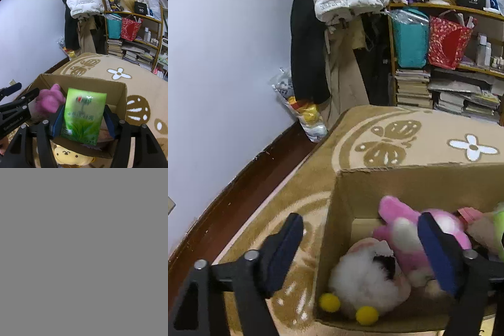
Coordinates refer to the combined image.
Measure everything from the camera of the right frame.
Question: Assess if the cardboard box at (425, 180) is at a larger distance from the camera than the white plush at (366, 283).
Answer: Yes.

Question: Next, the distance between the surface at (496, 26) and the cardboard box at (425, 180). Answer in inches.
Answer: Approximately 47.8 in.

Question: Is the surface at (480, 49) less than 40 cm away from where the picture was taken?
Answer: No.

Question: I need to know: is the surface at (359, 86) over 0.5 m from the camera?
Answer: Yes.

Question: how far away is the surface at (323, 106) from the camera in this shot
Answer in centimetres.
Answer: Approximately 104.1 cm.

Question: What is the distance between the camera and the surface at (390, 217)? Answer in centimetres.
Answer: Approximately 19.9 cm.

